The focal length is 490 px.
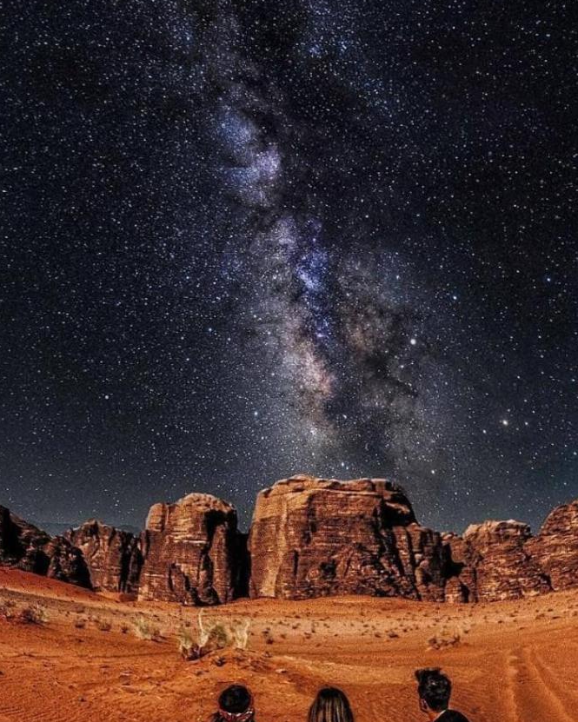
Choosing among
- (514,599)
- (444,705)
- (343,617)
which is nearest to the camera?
(444,705)

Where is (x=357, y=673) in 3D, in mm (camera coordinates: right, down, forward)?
(1773, 7900, 11829)

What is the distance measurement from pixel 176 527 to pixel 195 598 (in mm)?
9201

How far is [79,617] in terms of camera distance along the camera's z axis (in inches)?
941

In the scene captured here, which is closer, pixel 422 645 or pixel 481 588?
pixel 422 645

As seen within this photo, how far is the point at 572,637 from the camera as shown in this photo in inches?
591

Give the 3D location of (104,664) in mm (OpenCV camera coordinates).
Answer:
(-4147, 7108, 11631)

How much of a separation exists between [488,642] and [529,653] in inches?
175

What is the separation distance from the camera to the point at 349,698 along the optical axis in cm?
942

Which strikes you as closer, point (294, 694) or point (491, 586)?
point (294, 694)

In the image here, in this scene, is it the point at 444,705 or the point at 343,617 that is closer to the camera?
the point at 444,705

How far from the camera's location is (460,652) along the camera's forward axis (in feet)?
50.1

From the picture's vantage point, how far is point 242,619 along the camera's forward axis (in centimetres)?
3542

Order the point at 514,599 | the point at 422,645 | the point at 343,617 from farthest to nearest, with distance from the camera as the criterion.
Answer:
the point at 514,599, the point at 343,617, the point at 422,645

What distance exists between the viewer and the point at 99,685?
9.49m

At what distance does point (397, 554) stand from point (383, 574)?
4.38m

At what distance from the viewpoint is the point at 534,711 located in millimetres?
7456

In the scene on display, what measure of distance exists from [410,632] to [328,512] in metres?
32.3

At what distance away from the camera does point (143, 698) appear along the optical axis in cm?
862

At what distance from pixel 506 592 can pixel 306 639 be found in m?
39.2

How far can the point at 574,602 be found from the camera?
106 ft

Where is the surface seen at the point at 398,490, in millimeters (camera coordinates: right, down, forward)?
(14891, 17784, 63522)

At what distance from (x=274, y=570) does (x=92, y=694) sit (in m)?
50.7
